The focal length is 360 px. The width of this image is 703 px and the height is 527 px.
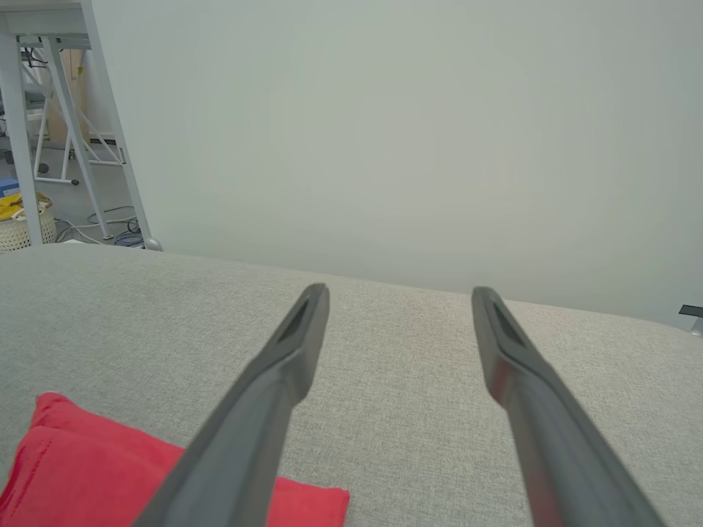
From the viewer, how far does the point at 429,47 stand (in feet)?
1.718

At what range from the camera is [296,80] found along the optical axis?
2.013 feet

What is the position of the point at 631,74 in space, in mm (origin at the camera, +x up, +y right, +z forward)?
(265, 390, 453)

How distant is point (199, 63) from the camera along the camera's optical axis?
65.8 cm

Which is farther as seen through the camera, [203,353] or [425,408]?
[203,353]

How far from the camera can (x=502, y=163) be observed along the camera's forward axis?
564mm

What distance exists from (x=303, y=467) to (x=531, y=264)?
53.3 centimetres

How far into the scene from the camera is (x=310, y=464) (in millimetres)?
262

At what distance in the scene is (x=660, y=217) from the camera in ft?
1.713

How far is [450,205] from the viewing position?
62.4 centimetres

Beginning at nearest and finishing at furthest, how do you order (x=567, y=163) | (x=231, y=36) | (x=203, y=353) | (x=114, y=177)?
1. (x=203, y=353)
2. (x=567, y=163)
3. (x=231, y=36)
4. (x=114, y=177)

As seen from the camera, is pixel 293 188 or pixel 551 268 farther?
pixel 293 188

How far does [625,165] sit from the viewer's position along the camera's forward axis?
19.93 inches

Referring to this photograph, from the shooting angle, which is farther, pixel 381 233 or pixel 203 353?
pixel 381 233

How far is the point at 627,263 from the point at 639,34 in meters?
0.352

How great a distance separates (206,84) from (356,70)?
29.1 cm

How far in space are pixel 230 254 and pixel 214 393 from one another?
22.36 inches

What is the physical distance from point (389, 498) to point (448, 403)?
95 mm

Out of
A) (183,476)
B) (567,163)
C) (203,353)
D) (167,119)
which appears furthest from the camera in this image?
(167,119)

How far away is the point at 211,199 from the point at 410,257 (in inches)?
17.38

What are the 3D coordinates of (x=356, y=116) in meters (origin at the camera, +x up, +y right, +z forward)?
(0.250, 0.009, 0.608)

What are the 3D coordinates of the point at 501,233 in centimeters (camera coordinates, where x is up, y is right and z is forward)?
(5.4, 26.9, 61.8)

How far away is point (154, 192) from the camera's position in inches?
33.16
